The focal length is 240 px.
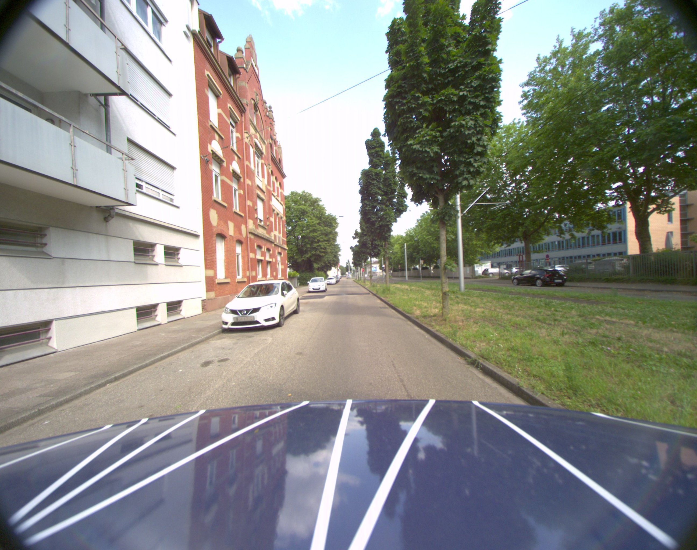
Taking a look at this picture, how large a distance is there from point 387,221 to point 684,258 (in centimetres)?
1804

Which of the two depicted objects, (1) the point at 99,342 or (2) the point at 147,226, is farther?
(2) the point at 147,226

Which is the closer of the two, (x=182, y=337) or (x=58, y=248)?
(x=58, y=248)

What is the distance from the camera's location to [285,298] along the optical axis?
8548 mm

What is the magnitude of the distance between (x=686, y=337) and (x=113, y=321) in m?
13.4

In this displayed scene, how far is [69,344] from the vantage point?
5.68 m

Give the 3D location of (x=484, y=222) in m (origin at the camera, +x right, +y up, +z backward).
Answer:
(16.30, 6.65, -29.59)

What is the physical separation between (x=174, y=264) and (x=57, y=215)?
4.08m

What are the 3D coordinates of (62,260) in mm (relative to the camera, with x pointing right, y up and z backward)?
(-6596, 390, -5620)

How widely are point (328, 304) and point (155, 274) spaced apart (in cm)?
808

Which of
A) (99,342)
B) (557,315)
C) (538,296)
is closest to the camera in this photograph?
(99,342)

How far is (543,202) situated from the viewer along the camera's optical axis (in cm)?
2259

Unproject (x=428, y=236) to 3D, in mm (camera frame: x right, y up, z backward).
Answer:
(13273, 6957, -41219)

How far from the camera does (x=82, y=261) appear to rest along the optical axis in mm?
6050

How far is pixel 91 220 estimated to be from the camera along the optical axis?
20.7 ft

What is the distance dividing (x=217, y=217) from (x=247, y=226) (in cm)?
379

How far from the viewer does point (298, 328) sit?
8.14 meters

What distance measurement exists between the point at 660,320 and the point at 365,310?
8834 millimetres

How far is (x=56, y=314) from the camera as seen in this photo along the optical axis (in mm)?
5433

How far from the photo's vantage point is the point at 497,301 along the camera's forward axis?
35.9 feet

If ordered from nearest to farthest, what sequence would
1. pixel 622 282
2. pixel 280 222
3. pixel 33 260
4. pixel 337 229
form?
1. pixel 33 260
2. pixel 622 282
3. pixel 280 222
4. pixel 337 229

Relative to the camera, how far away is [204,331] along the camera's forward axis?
7.90m
